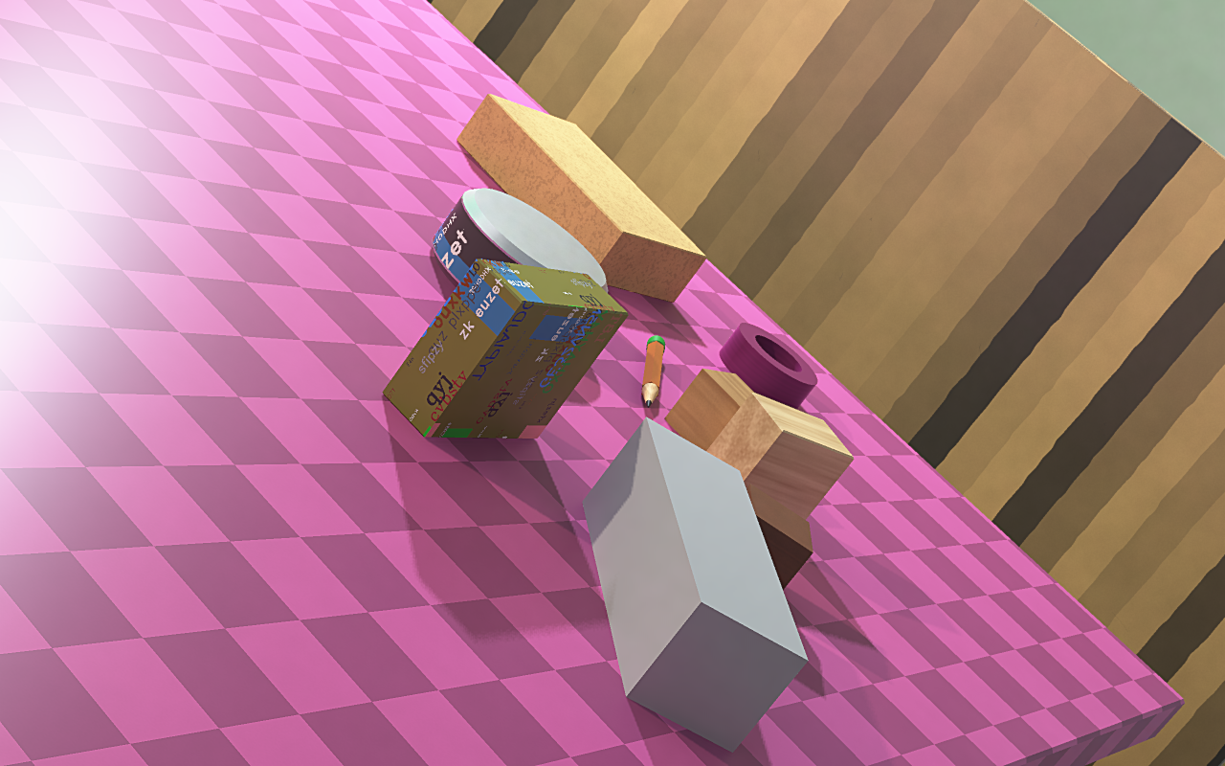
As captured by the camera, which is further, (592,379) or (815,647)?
(592,379)

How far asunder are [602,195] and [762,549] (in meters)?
0.39

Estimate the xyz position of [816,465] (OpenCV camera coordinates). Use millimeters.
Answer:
(95, 39, 1052)

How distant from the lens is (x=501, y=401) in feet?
3.02

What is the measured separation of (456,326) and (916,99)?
0.80 meters

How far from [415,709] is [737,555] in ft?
0.62

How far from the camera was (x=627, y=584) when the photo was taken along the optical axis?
86.2cm

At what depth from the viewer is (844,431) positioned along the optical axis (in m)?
1.27

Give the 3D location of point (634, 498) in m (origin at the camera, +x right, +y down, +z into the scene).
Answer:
(0.009, 0.046, 0.898)

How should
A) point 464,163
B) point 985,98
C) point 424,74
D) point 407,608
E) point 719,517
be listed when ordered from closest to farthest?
point 407,608 → point 719,517 → point 464,163 → point 424,74 → point 985,98

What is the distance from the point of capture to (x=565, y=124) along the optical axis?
1.31 metres

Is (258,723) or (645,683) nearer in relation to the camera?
(258,723)

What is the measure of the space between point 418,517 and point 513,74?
995 millimetres

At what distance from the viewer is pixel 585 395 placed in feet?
3.46

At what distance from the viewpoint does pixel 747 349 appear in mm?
1227

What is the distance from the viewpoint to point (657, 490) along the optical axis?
0.88m

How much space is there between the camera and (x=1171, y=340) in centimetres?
152.1

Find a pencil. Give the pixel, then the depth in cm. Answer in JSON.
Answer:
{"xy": [653, 369], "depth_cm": 112.0}
